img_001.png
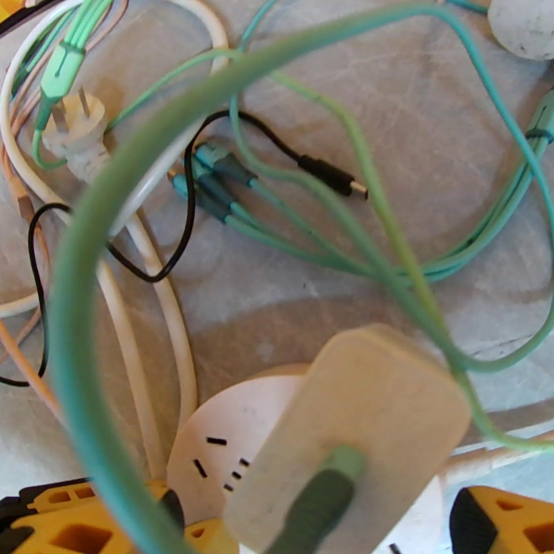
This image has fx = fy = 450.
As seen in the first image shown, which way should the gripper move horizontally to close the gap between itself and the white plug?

left

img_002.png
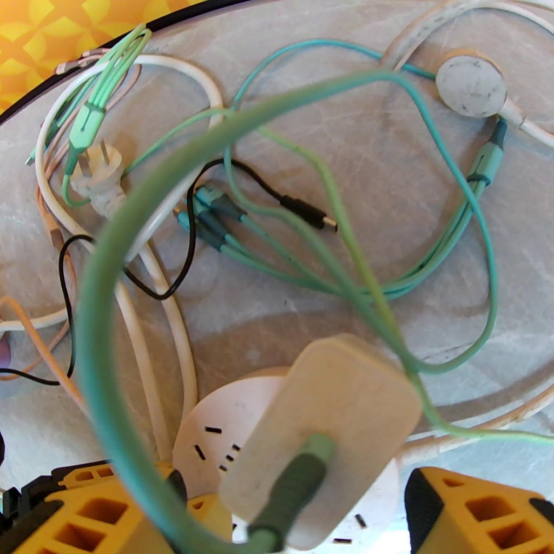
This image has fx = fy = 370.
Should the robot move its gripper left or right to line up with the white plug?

left

